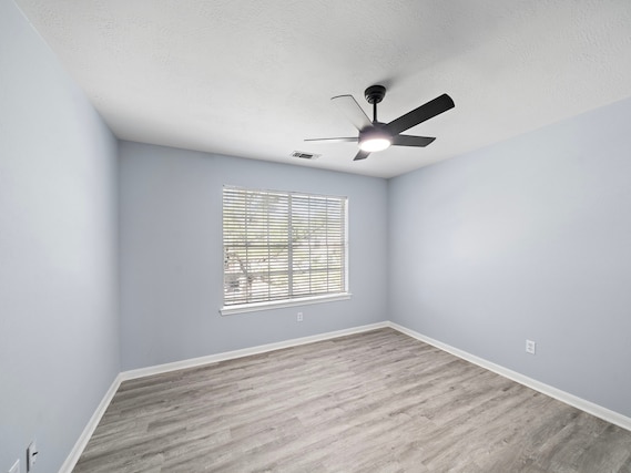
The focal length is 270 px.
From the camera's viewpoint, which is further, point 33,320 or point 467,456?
point 467,456

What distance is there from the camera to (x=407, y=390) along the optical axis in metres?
2.59

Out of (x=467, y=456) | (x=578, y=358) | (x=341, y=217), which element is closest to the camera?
(x=467, y=456)

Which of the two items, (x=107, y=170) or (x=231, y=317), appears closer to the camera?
(x=107, y=170)

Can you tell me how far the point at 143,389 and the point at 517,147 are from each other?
4.59 metres

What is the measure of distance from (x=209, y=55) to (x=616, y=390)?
12.8ft

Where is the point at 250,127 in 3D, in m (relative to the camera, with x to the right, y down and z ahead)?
(-0.62, -1.05, 2.62)

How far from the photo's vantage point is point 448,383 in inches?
105

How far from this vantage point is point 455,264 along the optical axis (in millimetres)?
3419

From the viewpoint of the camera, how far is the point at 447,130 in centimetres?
258

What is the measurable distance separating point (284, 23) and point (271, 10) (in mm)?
96

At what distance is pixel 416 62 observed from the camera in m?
1.63

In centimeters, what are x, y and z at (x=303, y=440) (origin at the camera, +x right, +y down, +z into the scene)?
(-8, 151, 198)

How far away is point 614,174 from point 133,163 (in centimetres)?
457

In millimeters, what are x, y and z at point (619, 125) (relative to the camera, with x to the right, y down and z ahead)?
(2479, -902, 2025)

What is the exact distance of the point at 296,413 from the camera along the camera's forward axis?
2289 mm

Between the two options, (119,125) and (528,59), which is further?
(119,125)

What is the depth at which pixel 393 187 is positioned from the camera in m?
4.47

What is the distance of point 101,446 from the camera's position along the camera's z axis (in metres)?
1.99

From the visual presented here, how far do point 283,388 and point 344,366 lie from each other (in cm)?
79

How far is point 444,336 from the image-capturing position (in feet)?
11.6

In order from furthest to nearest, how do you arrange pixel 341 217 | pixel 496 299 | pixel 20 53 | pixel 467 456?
pixel 341 217 > pixel 496 299 > pixel 467 456 > pixel 20 53

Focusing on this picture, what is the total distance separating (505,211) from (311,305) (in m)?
2.75
